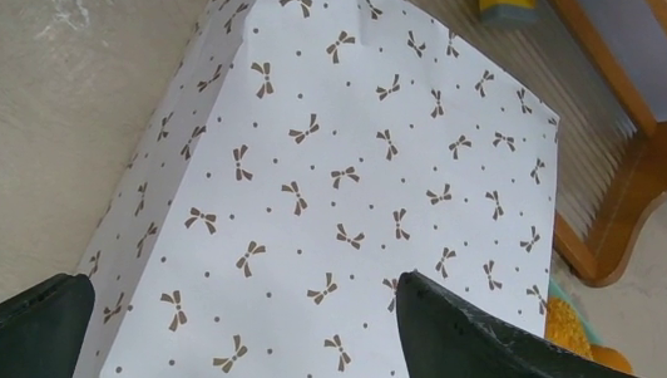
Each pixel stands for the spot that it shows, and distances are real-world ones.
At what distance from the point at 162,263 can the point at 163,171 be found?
48 mm

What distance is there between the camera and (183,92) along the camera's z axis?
27.7 centimetres

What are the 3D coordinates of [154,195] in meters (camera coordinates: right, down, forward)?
(-0.086, 0.003, 0.249)

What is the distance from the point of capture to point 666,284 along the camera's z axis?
2.017 ft

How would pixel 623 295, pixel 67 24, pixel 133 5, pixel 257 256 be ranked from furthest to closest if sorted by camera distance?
1. pixel 623 295
2. pixel 133 5
3. pixel 67 24
4. pixel 257 256

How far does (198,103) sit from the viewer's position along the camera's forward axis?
0.26 meters

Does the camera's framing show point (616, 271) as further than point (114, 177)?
Yes

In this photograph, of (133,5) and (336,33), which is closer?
(336,33)

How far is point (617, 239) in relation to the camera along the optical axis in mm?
514

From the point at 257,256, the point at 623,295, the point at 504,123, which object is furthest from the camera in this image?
the point at 623,295

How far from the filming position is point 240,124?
259 mm

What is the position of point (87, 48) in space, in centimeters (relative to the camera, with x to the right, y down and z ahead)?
(-14.0, -8.0, 29.2)

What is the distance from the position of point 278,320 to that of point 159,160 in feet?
0.33

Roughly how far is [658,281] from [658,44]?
25.2 cm

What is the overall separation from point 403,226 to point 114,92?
7.15 inches

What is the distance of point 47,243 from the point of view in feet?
0.90

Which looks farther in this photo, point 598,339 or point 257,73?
point 598,339

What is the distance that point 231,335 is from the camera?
0.806ft

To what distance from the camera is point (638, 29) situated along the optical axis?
0.50 m

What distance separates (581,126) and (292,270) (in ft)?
1.23

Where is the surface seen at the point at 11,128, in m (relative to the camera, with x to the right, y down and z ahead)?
(-0.171, -0.032, 0.267)

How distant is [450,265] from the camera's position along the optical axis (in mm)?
320

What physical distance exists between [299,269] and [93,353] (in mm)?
104
